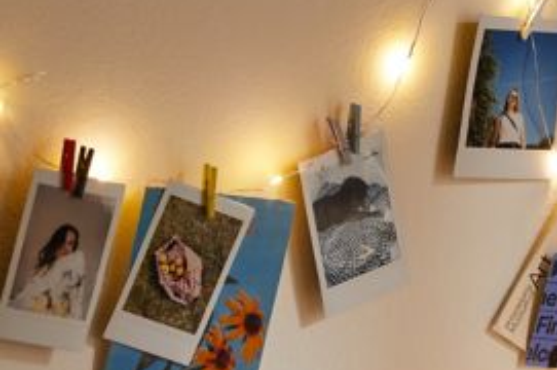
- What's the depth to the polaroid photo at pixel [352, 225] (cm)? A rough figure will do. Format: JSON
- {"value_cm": 129}
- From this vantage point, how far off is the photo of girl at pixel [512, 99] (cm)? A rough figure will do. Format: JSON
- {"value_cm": 134}
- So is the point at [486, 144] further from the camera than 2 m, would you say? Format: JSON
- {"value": false}
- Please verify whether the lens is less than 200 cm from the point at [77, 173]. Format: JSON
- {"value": true}
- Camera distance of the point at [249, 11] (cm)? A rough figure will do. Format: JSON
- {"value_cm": 124}
